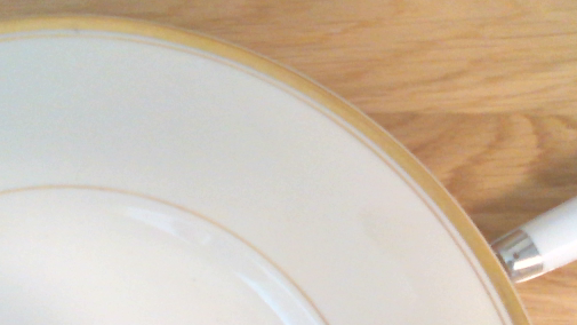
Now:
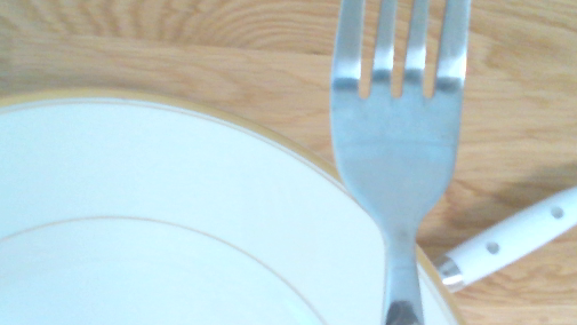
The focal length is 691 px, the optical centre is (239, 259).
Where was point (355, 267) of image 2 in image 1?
[382, 250]
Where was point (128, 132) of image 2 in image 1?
[85, 73]
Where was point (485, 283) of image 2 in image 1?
out of view
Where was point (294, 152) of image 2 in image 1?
[302, 93]
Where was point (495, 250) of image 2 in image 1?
out of view
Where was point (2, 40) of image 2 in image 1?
out of view
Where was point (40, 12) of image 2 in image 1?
out of view
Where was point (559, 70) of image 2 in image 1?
out of view
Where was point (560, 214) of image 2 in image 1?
out of view
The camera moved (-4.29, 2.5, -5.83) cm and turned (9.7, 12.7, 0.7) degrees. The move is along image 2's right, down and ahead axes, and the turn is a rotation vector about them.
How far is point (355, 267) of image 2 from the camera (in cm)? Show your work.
Match in image 1: (382, 250)
Lens distortion: small
With the camera's turn undone = (382, 250) rotated by (-9.7, -12.7, -0.7) degrees = (228, 367)
Disparity in x = 228 - 355 = -127 px
Pixels from centre = 228 - 239 = -11 px
Depth = (focal length * move right - pixels from centre * move ahead) / disparity = (691 * (-4.29) - (-11) * (-5.83)) / (-127) = (-2964.39 - 64.13) / (-127) = -3028.52 / (-127) = 23.8 cm
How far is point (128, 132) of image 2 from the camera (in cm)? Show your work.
Match in image 1: (85, 73)
Lens distortion: small
With the camera's turn undone = (85, 73) rotated by (-9.7, -12.7, -0.7) degrees = (-81, 188)
Disparity in x = -81 - 128 = -209 px
Pixels from centre = -81 - 239 = -320 px
Depth = (focal length * move right - pixels from centre * move ahead) / disparity = (691 * (-4.29) - (-320) * (-5.83)) / (-209) = (-2964.39 - 1865.6) / (-209) = -4829.99 / (-209) = 23.1 cm
